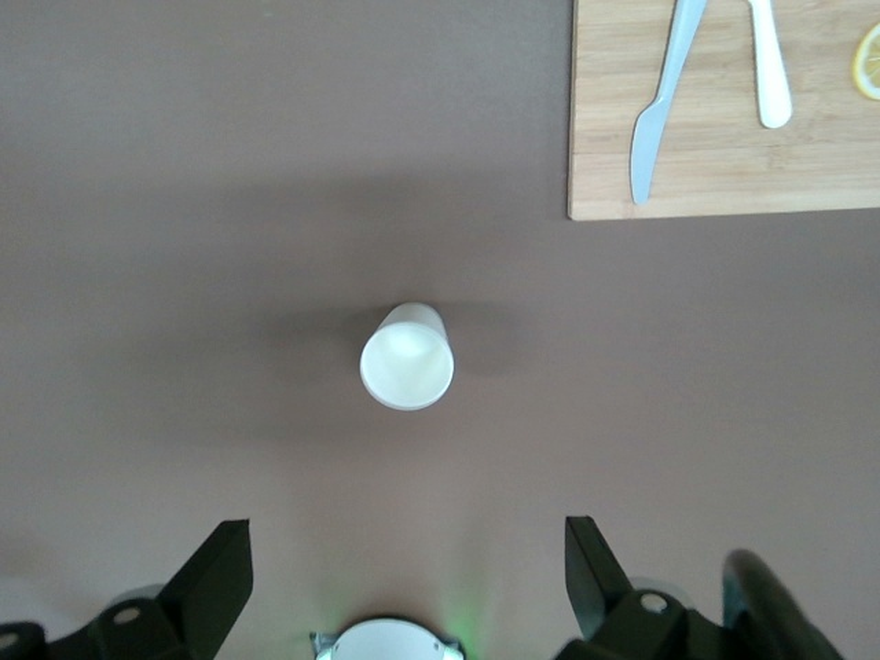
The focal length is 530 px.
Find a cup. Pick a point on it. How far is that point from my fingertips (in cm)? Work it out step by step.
Where the fingertips would meet: pixel (408, 525), depth ≈ 16.4 cm
Cup: pixel (407, 365), depth ≈ 47.7 cm
Ahead = object depth - fingertip depth = 47.7 - 16.4 = 31.3 cm
Right of the fingertips ≈ -2.1 cm
Down from the fingertips ≈ -3.0 cm
Total distance = √(ahead² + right² + down²) = √(31.3² + (-2.1)² + (-3.0)²) = 31.5 cm
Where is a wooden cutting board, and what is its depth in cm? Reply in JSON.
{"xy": [722, 165], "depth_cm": 43.7}
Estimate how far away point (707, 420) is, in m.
0.540
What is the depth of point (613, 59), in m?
0.411
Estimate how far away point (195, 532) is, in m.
0.610
